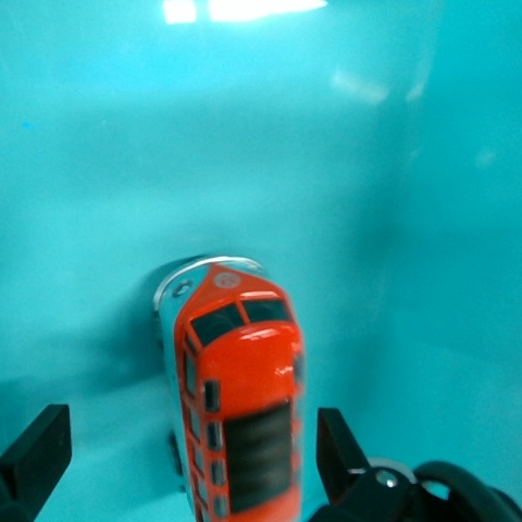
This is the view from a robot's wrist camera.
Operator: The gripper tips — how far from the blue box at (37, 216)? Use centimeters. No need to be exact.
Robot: Approx. 9 centimeters
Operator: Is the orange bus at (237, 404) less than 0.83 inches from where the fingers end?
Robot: No
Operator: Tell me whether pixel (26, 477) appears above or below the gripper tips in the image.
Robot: Below
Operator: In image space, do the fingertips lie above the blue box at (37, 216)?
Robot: No
